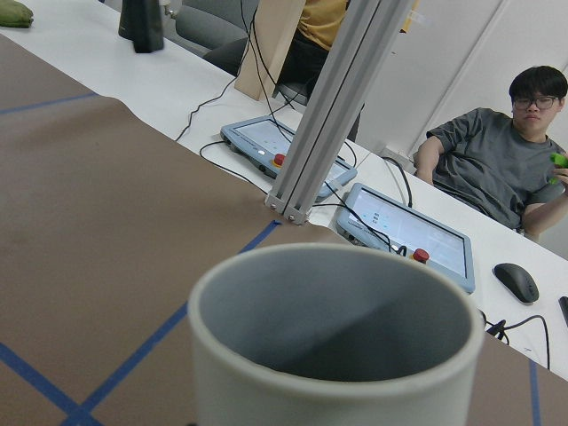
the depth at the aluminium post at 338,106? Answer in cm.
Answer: I'd estimate 51.6 cm.
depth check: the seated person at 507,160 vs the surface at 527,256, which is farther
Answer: That's the seated person at 507,160.
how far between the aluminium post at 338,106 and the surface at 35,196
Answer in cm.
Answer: I'd say 37.7 cm.
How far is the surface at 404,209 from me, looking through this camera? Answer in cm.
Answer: Roughly 96.3 cm from the viewpoint.
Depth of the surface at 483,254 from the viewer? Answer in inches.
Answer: It's roughly 39.3 in from the lens.
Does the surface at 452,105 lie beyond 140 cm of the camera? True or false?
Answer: true
